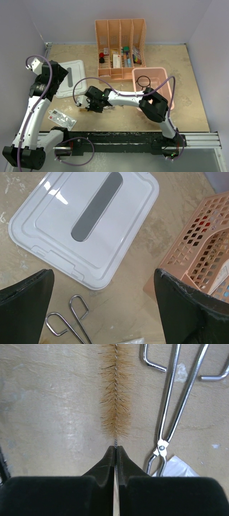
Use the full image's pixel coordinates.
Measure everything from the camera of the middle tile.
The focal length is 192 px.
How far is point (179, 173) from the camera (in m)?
0.504
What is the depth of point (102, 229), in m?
0.384
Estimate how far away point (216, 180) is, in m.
0.557
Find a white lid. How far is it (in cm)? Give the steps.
Location: (86, 217)
Opposite edges: (45, 177), (135, 233)
Size in pixels = √((135 − 45)² + (233 − 177)²) = 106 px
True size ≈ 21.1 cm
Depth = focal length × true size / size in pixels = 192 × 21.1 / 106 = 38.2 cm
